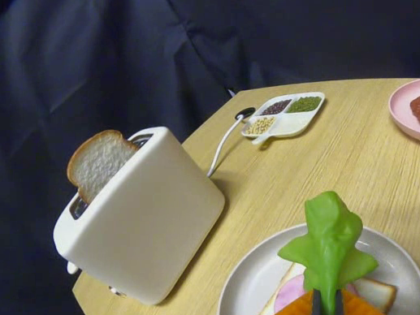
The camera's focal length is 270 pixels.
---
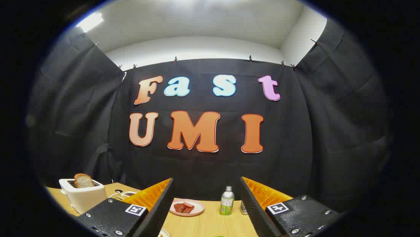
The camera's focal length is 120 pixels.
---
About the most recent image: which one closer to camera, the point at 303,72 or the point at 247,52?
The point at 303,72.
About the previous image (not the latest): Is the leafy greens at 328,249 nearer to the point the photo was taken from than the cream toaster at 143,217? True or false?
True.
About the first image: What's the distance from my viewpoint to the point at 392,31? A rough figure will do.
Around 0.45 meters.
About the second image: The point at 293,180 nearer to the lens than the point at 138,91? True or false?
True.
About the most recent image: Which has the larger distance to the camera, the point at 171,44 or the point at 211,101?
The point at 171,44.
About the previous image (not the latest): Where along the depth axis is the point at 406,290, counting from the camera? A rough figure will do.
Around 0.15 meters.
